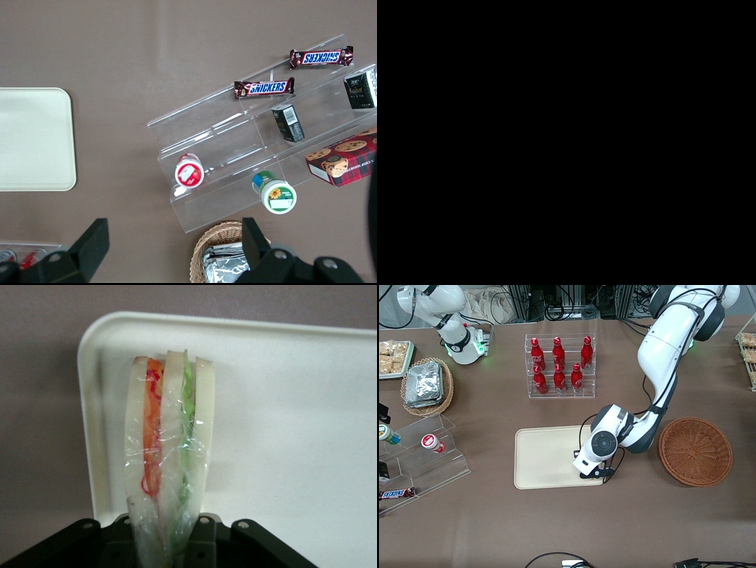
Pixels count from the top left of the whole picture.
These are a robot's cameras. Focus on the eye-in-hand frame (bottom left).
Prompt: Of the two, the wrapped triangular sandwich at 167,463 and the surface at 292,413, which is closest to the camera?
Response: the wrapped triangular sandwich at 167,463

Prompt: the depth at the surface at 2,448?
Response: approximately 181 millimetres

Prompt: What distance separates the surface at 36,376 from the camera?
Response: approximately 164 millimetres

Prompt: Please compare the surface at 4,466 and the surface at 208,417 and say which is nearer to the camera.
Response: the surface at 208,417

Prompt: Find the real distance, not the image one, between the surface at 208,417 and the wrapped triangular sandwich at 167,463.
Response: approximately 32 millimetres

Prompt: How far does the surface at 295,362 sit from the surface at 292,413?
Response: approximately 40 millimetres

